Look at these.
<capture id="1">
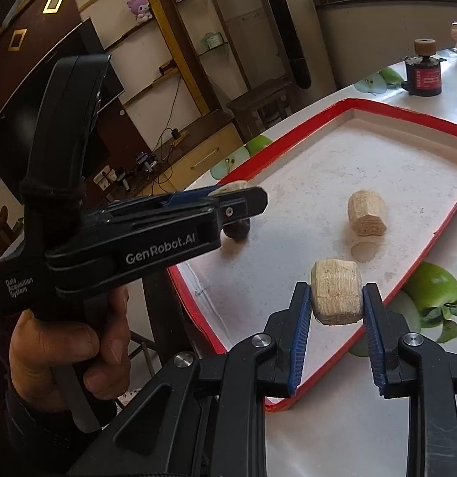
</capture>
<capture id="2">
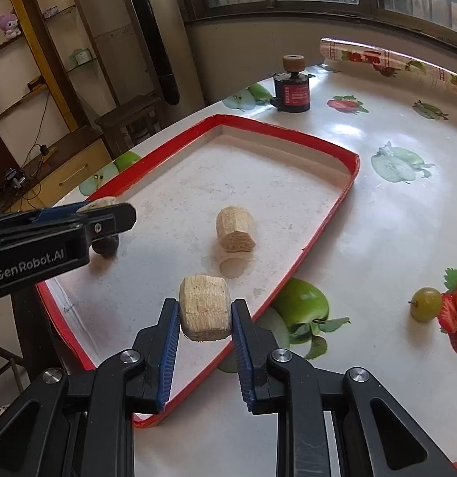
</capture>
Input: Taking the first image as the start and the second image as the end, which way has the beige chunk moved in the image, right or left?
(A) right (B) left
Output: B
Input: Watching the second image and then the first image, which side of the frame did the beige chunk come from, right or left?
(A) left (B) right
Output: A
